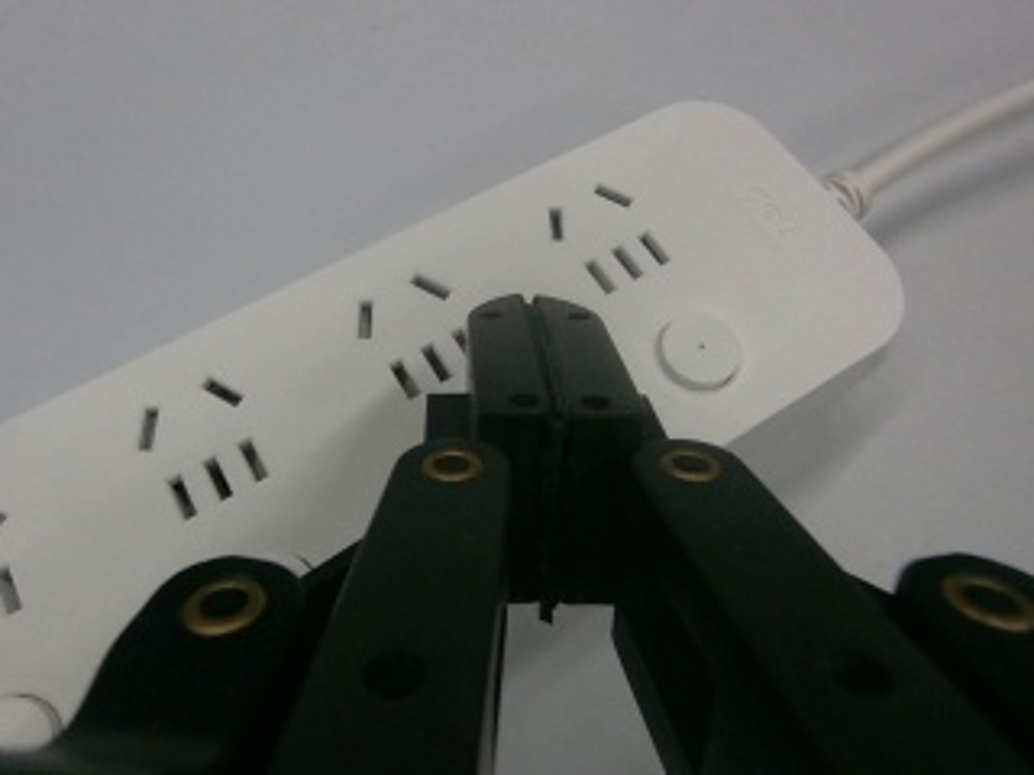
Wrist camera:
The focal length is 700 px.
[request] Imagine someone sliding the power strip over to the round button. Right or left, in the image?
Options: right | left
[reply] right
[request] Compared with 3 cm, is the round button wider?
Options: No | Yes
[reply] No
